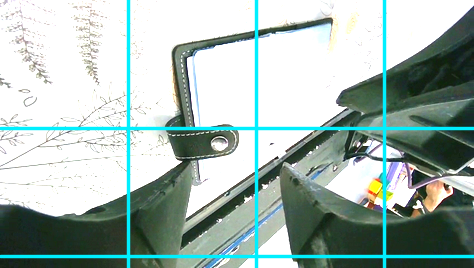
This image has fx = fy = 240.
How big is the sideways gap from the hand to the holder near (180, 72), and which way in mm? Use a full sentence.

With respect to the gripper tips, the lateral displacement of the holder near (180, 72) is 30 millimeters to the left.

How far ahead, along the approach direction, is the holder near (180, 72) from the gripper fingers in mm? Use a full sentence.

The forward distance from the fingertips along the gripper's pointing direction to the holder near (180, 72) is 30 millimeters.

